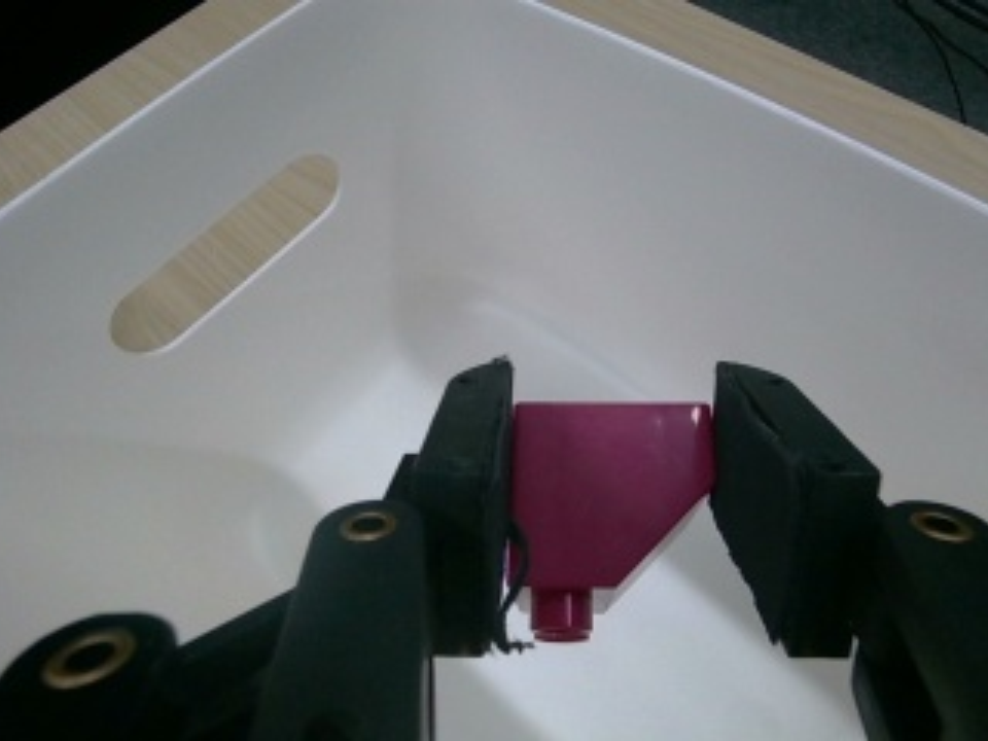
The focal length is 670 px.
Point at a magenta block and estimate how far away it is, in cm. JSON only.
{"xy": [603, 489], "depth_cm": 9.7}
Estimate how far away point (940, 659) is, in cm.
5.5
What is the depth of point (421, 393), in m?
0.28
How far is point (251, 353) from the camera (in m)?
0.23
